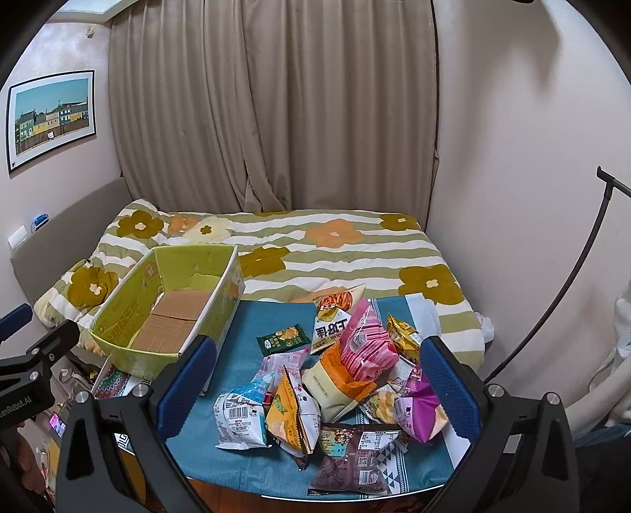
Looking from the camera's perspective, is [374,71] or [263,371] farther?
[374,71]

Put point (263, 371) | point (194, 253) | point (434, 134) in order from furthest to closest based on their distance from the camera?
point (434, 134) → point (194, 253) → point (263, 371)

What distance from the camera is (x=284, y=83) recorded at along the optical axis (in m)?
1.032

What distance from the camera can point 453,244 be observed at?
43.76 inches

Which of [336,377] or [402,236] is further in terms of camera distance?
[402,236]

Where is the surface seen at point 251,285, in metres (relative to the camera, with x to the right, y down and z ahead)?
(-0.238, 0.060, 0.869)

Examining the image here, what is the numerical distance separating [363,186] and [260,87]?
0.885m

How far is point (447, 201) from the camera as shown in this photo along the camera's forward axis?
115.3 cm

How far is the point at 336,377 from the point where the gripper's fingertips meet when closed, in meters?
0.226

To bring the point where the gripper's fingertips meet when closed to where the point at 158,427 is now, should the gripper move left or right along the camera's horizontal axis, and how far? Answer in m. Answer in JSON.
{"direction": "left", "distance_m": 0.055}

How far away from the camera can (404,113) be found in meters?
1.105

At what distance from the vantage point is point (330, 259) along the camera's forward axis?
102.0 centimetres

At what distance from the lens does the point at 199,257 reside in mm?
541

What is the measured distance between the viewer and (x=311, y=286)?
0.874 metres

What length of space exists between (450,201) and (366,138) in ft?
1.979

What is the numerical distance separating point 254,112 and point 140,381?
135.1 centimetres

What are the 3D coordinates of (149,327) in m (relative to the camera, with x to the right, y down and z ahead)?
(-0.388, 0.136, 0.458)

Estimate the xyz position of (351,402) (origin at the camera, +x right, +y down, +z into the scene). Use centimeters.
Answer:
(5.1, 19.4, 31.4)

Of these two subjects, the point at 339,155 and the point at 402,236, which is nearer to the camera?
the point at 402,236

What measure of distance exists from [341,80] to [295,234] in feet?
2.966

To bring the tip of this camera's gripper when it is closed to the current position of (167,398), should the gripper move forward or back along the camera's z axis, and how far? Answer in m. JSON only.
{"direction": "back", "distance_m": 0.063}

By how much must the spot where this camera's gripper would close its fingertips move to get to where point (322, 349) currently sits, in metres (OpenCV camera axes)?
(0.010, 0.107, 0.295)

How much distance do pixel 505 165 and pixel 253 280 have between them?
3.510ft

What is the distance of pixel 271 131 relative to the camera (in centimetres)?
121.9

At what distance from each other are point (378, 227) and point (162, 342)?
1.100m

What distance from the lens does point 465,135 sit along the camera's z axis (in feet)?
2.822

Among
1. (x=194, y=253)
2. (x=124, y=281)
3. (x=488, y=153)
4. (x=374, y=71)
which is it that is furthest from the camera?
(x=374, y=71)
